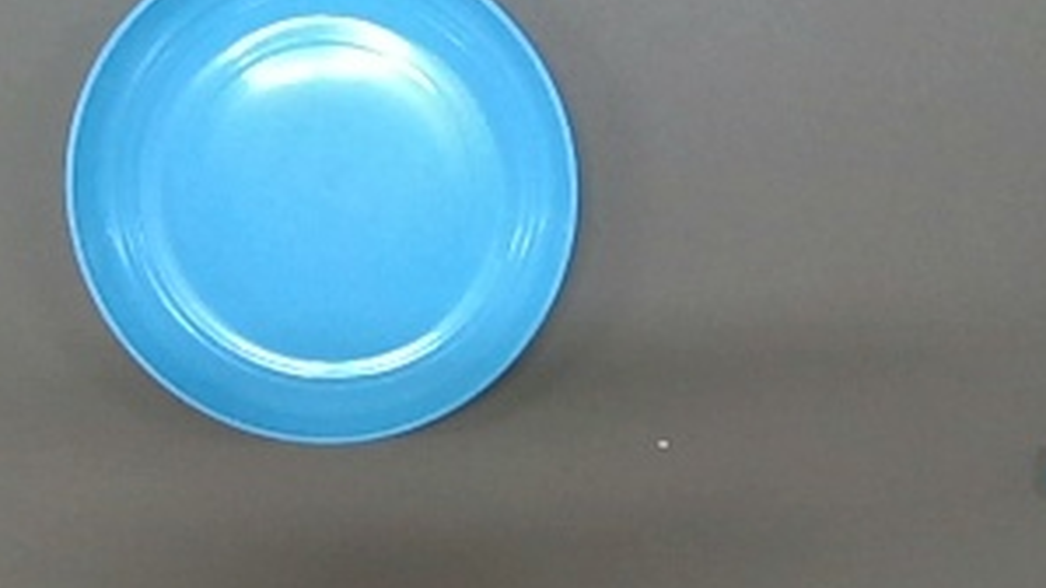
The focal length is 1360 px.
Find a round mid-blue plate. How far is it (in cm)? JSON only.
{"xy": [320, 148], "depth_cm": 53.9}
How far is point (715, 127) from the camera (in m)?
0.543
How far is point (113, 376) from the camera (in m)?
0.560
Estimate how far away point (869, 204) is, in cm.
54.8
